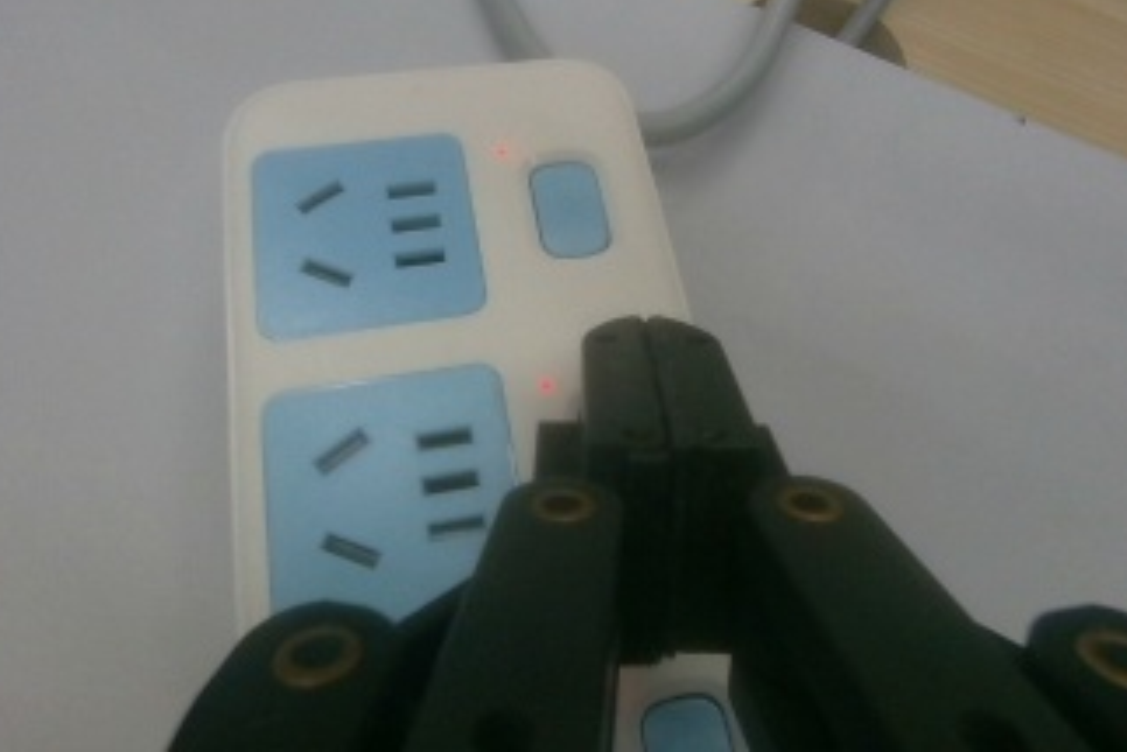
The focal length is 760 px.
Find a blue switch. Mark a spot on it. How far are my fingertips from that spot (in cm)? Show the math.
Where the fingertips would meet: pixel (636, 376), depth ≈ 11.2 cm
Blue switch: pixel (565, 183), depth ≈ 12.8 cm
Ahead = object depth - fingertip depth = 12.8 - 11.2 = 1.6 cm
Right of the fingertips ≈ -1.1 cm
Down from the fingertips ≈ -3.1 cm
Total distance = sqrt(ahead^2 + right^2 + down^2) = sqrt(1.6^2 + (-1.1)^2 + (-3.1)^2) = 3.7 cm
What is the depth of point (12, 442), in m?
0.133
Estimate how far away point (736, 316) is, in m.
0.154
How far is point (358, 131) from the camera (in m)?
0.128
